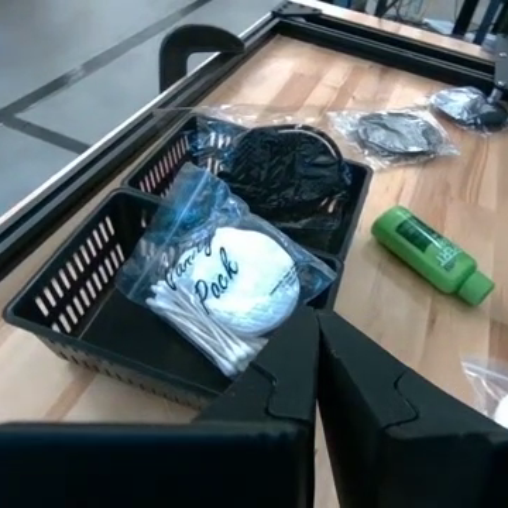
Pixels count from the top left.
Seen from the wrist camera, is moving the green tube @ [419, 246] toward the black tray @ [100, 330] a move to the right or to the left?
Left
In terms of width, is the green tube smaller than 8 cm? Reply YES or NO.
YES
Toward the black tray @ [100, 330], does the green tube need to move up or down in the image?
Down
